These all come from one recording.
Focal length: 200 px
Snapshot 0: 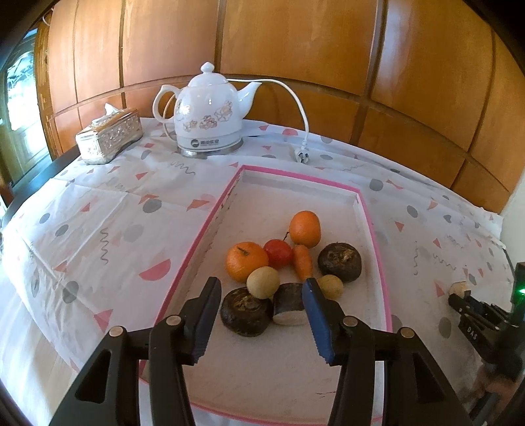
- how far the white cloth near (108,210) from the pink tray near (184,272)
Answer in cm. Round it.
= 20
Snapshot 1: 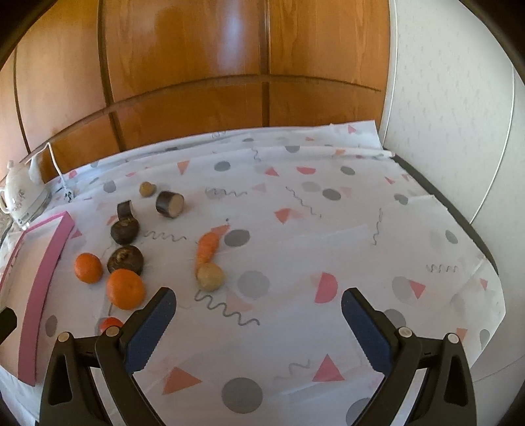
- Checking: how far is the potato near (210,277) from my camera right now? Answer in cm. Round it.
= 18
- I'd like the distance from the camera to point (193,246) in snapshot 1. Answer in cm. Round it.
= 23
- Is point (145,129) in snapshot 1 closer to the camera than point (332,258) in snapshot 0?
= No.
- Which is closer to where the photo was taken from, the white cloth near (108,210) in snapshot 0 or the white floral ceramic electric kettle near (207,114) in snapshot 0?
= white cloth
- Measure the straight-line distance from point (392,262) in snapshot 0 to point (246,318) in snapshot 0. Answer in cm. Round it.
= 21
